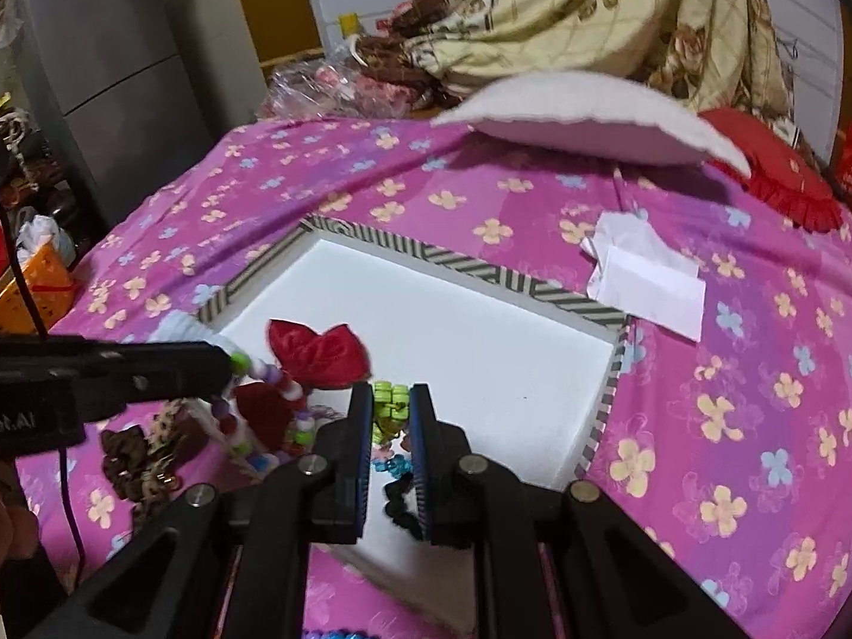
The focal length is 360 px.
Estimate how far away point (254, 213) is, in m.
0.51
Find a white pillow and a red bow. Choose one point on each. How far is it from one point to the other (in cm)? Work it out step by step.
White pillow: pixel (590, 114), depth: about 33.4 cm
Red bow: pixel (329, 361), depth: about 26.7 cm
Difference in the image plane: about 38.4 cm
Depth difference = 33.4 - 26.7 = 6.7 cm
Straight-line distance = sqrt(difference in the image plane^2 + depth difference^2) = sqrt(38.4^2 + 6.7^2) = 39.0 cm
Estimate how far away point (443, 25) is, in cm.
73.5
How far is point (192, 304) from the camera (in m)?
0.38
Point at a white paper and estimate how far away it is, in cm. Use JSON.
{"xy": [640, 277], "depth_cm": 25.7}
